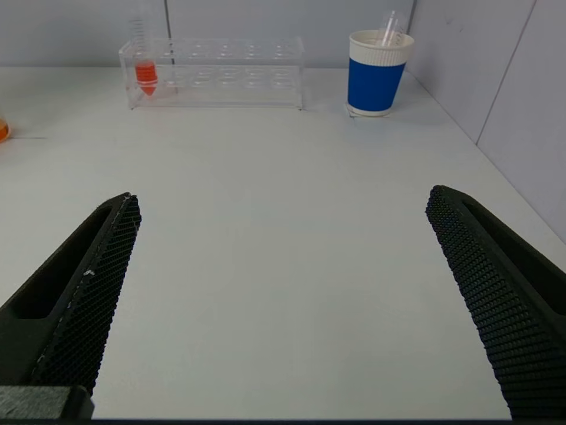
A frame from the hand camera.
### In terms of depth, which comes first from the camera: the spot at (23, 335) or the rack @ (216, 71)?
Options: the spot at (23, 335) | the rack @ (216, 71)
the spot at (23, 335)

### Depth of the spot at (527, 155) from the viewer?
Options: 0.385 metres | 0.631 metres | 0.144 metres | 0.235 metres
0.385 metres

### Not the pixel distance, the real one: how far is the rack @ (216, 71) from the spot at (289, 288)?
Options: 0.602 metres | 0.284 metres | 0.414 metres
0.414 metres

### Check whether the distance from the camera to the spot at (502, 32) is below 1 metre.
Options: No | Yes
Yes

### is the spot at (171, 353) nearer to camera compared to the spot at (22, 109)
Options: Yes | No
Yes

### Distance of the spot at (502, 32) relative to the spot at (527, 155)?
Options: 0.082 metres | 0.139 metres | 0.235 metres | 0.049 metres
0.139 metres

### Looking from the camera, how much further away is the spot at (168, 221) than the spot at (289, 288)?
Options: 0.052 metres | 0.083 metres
0.052 metres

